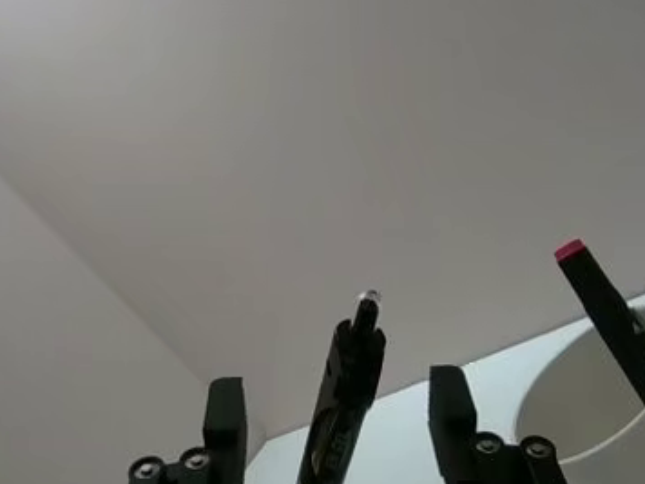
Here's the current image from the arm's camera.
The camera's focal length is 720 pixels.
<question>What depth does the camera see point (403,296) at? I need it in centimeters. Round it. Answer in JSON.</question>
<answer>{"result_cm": 71}</answer>
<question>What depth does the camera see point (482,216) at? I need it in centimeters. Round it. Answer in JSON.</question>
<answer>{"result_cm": 60}</answer>
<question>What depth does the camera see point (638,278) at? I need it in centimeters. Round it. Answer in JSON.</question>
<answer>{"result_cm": 56}</answer>
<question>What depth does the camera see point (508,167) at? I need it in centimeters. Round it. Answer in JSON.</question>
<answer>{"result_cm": 56}</answer>
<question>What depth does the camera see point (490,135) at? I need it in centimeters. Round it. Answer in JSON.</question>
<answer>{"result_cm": 54}</answer>
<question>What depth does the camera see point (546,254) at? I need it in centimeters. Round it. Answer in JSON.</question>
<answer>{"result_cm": 59}</answer>
